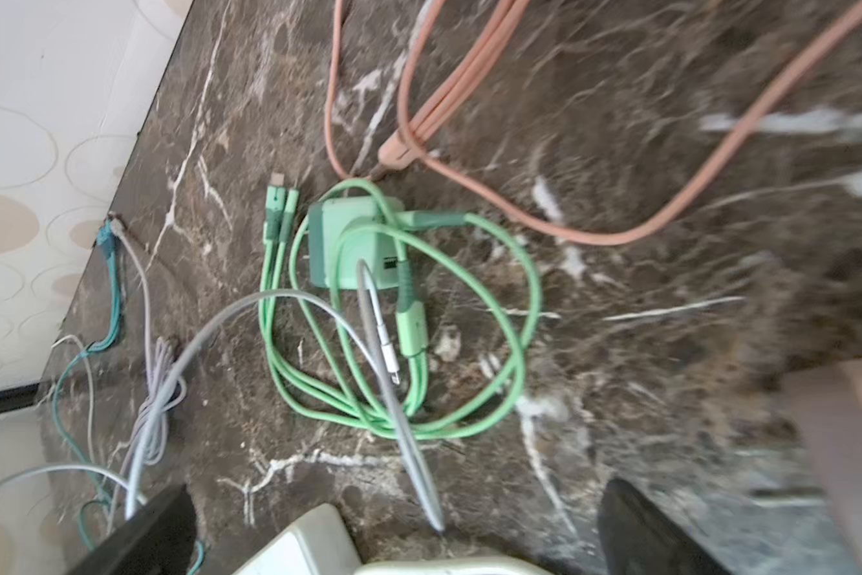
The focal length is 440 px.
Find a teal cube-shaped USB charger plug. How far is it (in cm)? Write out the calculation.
Position in the image: (335, 214)
Endpoints: (351, 197), (354, 287)
Size in pixels = sqrt((354 - 351)^2 + (287 - 197)^2) = 90 px
Actual size: about 3.9 cm
Depth = focal length * actual size / size in pixels = 440 * 3.9 / 90 = 19.1 cm
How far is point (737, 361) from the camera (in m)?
0.13
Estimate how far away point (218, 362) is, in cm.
33.5
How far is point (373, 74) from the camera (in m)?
0.22
